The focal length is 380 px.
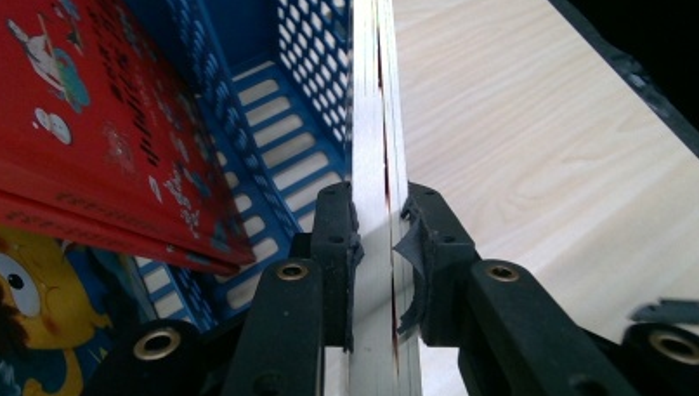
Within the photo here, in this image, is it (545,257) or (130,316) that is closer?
(130,316)

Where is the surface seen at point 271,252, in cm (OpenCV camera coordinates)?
(-6.8, 4.7, 32.6)

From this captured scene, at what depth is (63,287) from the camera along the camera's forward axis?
0.210 meters

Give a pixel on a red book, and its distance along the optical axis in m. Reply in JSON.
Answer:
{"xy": [71, 118], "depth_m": 0.122}

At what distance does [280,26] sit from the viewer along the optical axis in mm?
326

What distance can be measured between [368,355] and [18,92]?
0.380ft

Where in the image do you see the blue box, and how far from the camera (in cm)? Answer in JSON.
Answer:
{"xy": [264, 101], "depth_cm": 37.3}

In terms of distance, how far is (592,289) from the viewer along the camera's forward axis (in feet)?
1.153

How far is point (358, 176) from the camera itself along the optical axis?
0.376 feet

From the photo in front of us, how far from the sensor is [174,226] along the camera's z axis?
17.4cm

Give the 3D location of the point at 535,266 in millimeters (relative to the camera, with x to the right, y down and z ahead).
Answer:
(173, 64, 352)

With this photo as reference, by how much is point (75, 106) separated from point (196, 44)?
121 mm

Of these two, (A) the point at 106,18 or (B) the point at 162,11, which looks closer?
(A) the point at 106,18

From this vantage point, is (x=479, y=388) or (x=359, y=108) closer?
(x=479, y=388)

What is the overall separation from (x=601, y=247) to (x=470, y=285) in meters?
0.368

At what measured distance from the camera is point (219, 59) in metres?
0.190

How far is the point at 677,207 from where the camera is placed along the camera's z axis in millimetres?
390

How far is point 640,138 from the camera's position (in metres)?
0.414

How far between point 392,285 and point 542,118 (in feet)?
1.269
